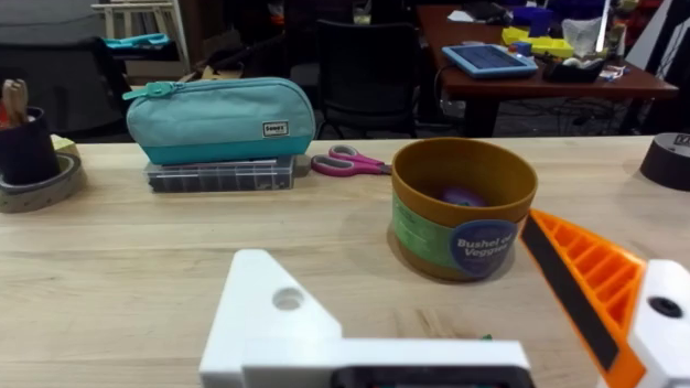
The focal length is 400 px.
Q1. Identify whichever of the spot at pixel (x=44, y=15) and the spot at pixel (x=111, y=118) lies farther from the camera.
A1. the spot at pixel (x=44, y=15)

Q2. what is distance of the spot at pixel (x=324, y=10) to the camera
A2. ~252 cm

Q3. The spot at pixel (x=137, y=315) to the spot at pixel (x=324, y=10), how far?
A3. ~250 cm

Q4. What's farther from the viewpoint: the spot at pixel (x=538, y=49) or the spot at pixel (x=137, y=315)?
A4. the spot at pixel (x=538, y=49)

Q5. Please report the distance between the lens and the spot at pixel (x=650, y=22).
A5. ~260 cm

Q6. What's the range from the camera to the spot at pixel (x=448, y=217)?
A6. ~35 cm

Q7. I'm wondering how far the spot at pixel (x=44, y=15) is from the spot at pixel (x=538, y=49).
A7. ~306 cm

